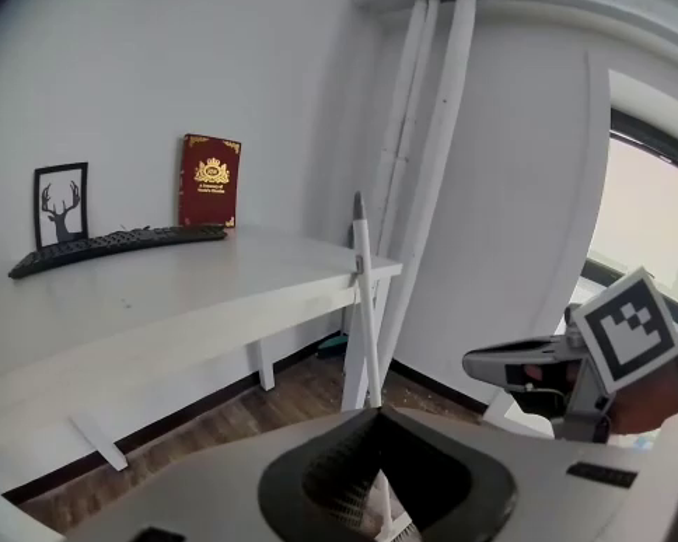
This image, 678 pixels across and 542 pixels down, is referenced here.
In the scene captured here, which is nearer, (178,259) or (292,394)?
(178,259)

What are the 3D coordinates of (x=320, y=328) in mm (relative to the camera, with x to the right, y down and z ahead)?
(-115, 333, 1213)

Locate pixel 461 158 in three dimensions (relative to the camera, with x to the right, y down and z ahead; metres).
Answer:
(0.494, -0.491, 0.763)

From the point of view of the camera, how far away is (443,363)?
0.93 meters

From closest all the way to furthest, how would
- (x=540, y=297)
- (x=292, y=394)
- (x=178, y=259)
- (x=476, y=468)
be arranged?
(x=476, y=468) → (x=178, y=259) → (x=540, y=297) → (x=292, y=394)

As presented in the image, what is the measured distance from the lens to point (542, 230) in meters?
0.59

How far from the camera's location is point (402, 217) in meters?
0.80

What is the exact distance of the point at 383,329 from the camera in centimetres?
88.9

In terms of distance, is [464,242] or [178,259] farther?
[464,242]

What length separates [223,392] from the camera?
0.81 m

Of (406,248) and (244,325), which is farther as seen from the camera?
(406,248)

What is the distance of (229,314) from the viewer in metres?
0.18

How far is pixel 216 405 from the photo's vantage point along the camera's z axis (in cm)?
78.6

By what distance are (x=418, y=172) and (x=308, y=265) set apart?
0.64m

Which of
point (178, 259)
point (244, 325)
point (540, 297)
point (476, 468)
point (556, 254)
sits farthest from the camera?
point (540, 297)

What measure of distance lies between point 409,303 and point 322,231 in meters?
0.57

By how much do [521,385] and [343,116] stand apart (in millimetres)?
1184

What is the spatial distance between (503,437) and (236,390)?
1.09 m

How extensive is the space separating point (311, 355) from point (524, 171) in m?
1.39

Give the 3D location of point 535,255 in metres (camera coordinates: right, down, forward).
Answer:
(0.755, -0.086, 0.620)

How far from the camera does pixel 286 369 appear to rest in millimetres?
1081

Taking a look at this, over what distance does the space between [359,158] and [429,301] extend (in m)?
0.84

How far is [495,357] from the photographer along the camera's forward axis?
0.15 meters
